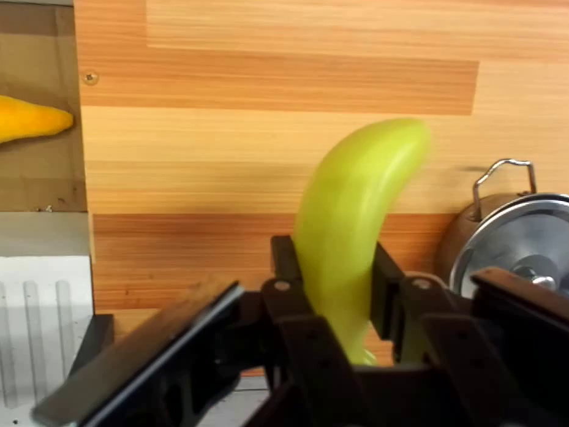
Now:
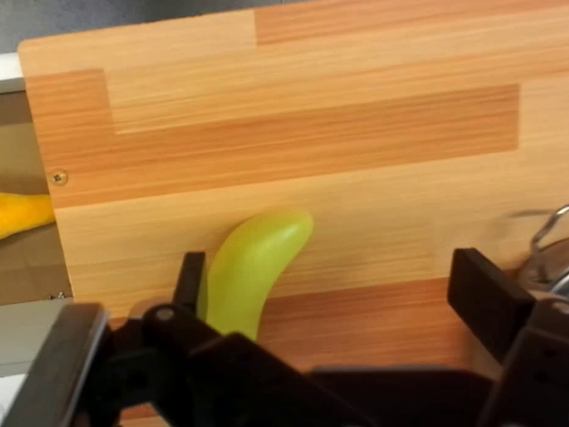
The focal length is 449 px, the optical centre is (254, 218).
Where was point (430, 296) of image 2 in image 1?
[388, 228]
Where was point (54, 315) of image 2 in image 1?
[45, 222]
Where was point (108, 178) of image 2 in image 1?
[134, 86]
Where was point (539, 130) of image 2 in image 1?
[490, 102]
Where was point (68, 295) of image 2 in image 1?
[57, 208]
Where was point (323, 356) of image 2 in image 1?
hidden
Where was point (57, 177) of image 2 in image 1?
[89, 77]
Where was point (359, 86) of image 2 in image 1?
[358, 41]
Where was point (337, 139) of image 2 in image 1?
[333, 83]
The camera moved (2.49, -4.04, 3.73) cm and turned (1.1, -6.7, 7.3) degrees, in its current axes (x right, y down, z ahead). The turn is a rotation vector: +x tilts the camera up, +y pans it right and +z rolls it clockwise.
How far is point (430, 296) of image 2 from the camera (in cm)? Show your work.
Match in image 1: (388, 228)
Lens distortion: small
Corrected for the turn = (388, 228) rotated by (-1.1, 6.7, -7.3) degrees = (448, 216)
Disparity in y = 216 - 296 = -80 px
Pixels from centre = 216 - 218 = -2 px
Depth = (focal length * move down - pixels from centre * move ahead) / disparity = (449 * (-4.04) - (-2) * 3.73) / (-80) = (-1813.96 - (-7.46)) / (-80) = -1806.5 / (-80) = 22.6 cm
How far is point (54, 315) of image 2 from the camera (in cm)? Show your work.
Match in image 1: (45, 222)
Lens distortion: small
Corrected for the turn = (45, 222) rotated by (-1.1, 6.7, -7.3) degrees = (108, 252)
Disparity in y = 252 - 315 = -63 px
Pixels from centre = 252 - 218 = 34 px
Depth = (focal length * move down - pixels from centre * move ahead) / disparity = (449 * (-4.04) - 34 * 3.73) / (-63) = (-1813.96 - 126.82) / (-63) = -1940.78 / (-63) = 30.8 cm
